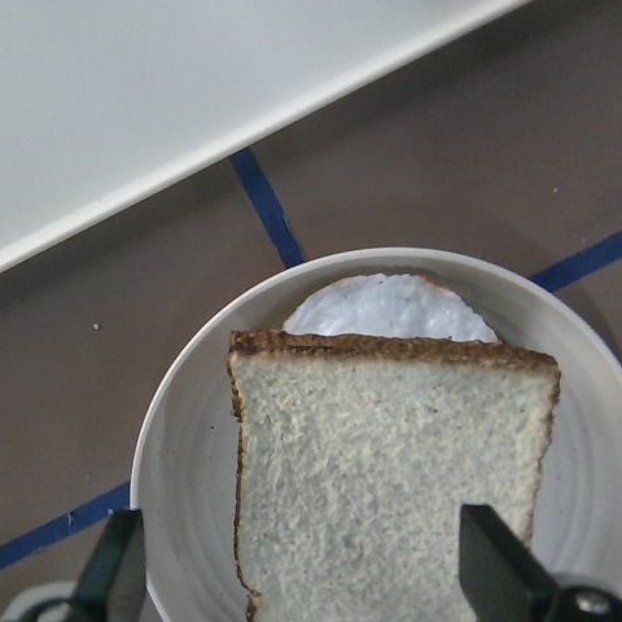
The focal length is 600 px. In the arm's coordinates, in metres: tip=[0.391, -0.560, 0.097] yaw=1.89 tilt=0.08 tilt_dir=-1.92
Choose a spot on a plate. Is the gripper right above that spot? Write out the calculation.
Plate: pixel (595, 518)
Where the gripper would land: (298, 466)
Offset right in the image ≈ 0.118 m
Offset up in the image ≈ -0.033 m
Image right, in the arm's axes = (cos(yaw), sin(yaw)) = (cos(1.89), sin(1.89)) = (-0.314, 0.949)
Image up, in the arm's axes = (-sin(yaw), cos(yaw)) = (-0.949, -0.314)
Move = offset right × image right + offset up × image up = 0.118 × (-0.314, 0.949) + (-0.033) × (-0.949, -0.314) = (-0.006, 0.122) m
New position = tip + move = (0.391, -0.560) + (-0.006, 0.122) = (0.385, -0.438) m
Distance to move = √((-0.006)² + 0.122²) = 0.122 m
Lined up (within 0.02 m)? 0.122 ≥ 0.02, so no
